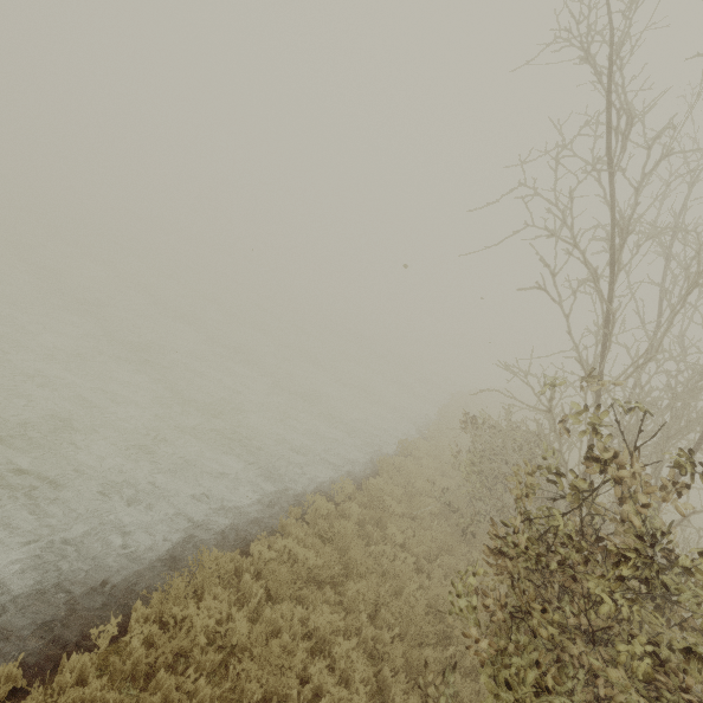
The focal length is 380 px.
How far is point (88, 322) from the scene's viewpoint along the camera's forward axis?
16356 millimetres

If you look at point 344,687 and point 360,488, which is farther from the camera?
point 360,488

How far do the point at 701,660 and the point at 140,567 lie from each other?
724 centimetres

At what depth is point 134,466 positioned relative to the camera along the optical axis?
29.3 ft

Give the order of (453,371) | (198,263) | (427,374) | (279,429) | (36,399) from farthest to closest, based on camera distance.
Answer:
(198,263), (453,371), (427,374), (279,429), (36,399)

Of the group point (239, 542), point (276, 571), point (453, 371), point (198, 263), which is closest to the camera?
point (276, 571)

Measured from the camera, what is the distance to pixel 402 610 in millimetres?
7051

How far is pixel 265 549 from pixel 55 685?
10.5 ft

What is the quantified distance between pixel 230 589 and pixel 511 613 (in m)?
4.46

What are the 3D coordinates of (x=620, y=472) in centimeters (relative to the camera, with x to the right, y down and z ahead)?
(238, 108, 342)

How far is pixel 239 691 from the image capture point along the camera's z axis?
5.08m

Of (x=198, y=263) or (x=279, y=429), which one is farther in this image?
(x=198, y=263)

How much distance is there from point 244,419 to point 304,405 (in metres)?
3.70

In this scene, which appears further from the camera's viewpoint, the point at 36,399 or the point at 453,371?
the point at 453,371

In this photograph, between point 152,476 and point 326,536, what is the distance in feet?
14.0

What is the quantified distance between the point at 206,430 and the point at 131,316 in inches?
428

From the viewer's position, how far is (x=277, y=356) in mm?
22003

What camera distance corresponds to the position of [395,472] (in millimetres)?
11944

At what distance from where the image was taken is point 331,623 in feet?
20.3
